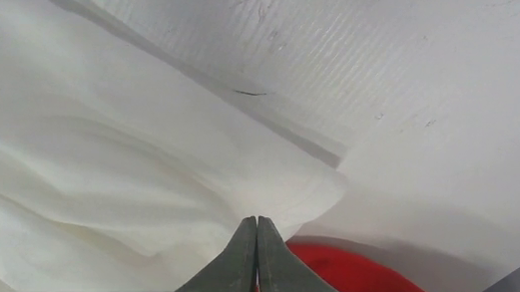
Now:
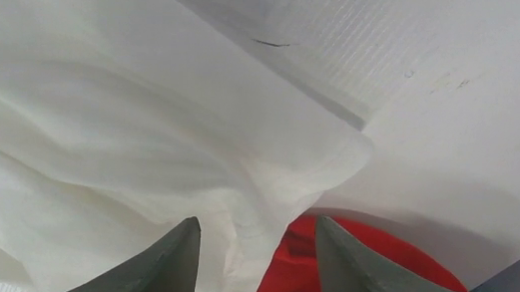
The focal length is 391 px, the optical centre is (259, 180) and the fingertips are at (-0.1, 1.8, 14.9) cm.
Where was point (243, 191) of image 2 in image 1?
[226, 225]
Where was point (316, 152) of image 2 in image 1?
[293, 188]
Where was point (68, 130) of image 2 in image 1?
[64, 175]
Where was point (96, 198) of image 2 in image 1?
[90, 236]
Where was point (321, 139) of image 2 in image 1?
[298, 176]
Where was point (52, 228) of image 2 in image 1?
[49, 263]
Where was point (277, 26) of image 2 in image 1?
[254, 78]
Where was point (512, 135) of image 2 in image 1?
[480, 167]
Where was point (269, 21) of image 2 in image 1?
[247, 74]
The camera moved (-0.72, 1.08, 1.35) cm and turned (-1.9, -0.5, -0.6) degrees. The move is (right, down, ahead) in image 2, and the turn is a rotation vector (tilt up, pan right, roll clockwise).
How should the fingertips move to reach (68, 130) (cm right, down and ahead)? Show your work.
Match in image 1: (64, 175)
Lens distortion: small
Corrected for the turn = (64, 175) rotated by (1.9, 0.5, 0.6) degrees = (68, 160)
Parallax in y = 160 − 130 = 30 px
Pixels from centre = 160 − 180 = -20 px
Depth = (focal length × move down − pixels from centre × move ahead) ÷ parallax = (391 × 1.08 − (-20) × 1.35) ÷ 30 = (422.28 − (-27)) ÷ 30 = 449.28 ÷ 30 = 15.0 cm
Right of the camera = (x − centre x) × depth ÷ focal length = (68 − 259) × 15.0 ÷ 391 = -7.3 cm
Down from the camera = (y − centre y) × depth ÷ focal length = (130 − 180) × 15.0 ÷ 391 = -1.9 cm
Offset = (right, down, depth) − fingertips = (-7.3, -1.9, 15.0) − (-0.1, 1.8, 14.9) = (-7.2, -3.7, 0.1) cm
Between the fingers? no
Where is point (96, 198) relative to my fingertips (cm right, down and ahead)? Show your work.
Match in image 1: (90, 236)
Lens distortion: small
Corrected for the turn = (90, 236) rotated by (1.9, 0.5, 0.6) degrees = (94, 221)
Parallax in y = 221 − 198 = 23 px
Pixels from centre = 221 − 180 = 41 px
Depth = (focal length × move down − pixels from centre × move ahead) ÷ parallax = (391 × 1.08 − 41 × 1.35) ÷ 23 = (422.28 − 55.35) ÷ 23 = 366.93 ÷ 23 = 16.0 cm
Right of the camera = (x − centre x) × depth ÷ focal length = (96 − 259) × 16.0 ÷ 391 = -6.7 cm
Down from the camera = (y − centre y) × depth ÷ focal length = (198 − 180) × 16.0 ÷ 391 = 0.7 cm
Offset = (right, down, depth) − fingertips = (-6.7, 0.7, 16.0) − (-0.1, 1.8, 14.9) = (-6.6, -1.1, 1.1) cm
Between the fingers? no
